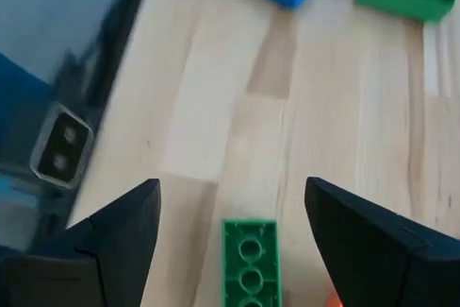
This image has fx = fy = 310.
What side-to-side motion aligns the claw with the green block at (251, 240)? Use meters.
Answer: Right by 0.015 m.
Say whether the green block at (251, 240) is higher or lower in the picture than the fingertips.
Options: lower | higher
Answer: lower
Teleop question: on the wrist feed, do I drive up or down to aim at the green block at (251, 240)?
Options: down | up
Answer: down
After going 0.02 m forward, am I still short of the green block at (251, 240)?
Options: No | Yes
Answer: Yes
